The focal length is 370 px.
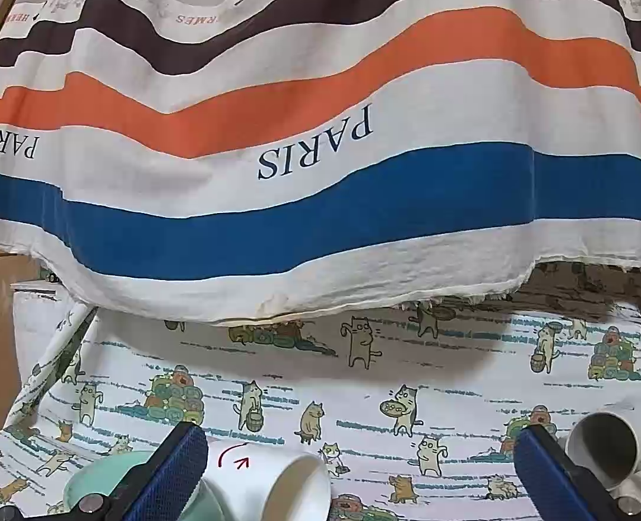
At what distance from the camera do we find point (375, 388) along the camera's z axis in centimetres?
34.2

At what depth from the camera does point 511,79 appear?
242 millimetres

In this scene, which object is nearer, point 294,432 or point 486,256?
point 486,256

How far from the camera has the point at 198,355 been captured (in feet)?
1.191

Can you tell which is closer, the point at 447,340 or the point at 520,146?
the point at 520,146

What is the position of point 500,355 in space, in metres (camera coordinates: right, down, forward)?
(0.180, 0.091, 0.325)

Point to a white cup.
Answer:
(276, 501)

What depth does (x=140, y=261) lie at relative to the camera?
31.0 cm

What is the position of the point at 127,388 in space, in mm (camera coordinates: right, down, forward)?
(-227, 136, 360)

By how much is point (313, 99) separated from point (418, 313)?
0.235 metres

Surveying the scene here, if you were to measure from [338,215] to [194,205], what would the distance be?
152mm

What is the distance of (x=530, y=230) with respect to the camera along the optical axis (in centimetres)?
25.6

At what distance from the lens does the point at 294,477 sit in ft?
0.706

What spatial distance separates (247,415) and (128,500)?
0.302 metres

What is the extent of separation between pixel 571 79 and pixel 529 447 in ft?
1.208

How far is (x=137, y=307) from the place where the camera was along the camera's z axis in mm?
301

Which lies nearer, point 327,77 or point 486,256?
point 486,256

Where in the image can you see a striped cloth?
(359,161)

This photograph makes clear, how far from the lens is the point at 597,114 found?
10.39 inches
